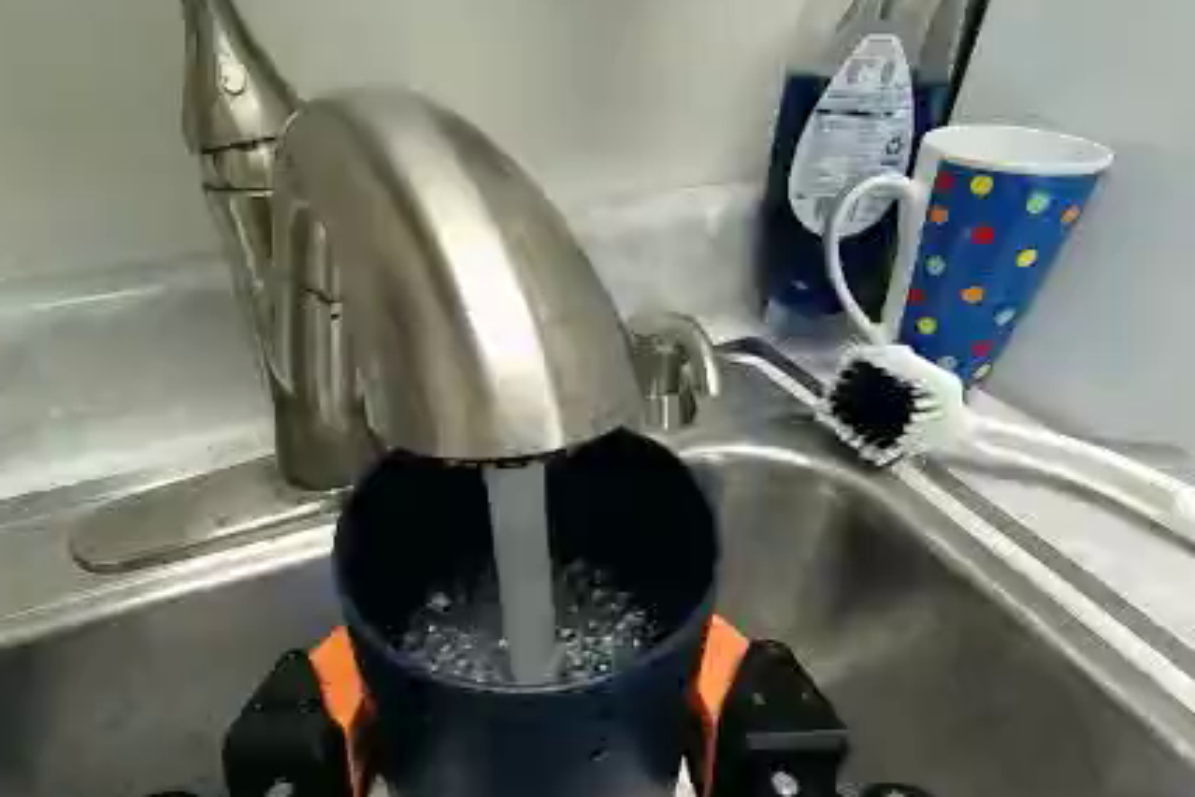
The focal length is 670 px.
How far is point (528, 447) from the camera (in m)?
0.115
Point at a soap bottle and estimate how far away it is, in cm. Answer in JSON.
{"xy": [871, 74], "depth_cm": 37.4}
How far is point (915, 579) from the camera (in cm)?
35.2
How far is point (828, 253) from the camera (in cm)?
39.4
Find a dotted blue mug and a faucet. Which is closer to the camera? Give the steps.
Dotted blue mug: pixel (994, 195), depth ≈ 33.7 cm
Faucet: pixel (433, 315), depth ≈ 11.7 cm
Comparison: 11.7 < 33.7
Closer: faucet
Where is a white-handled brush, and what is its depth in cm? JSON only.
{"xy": [896, 405], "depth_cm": 35.8}
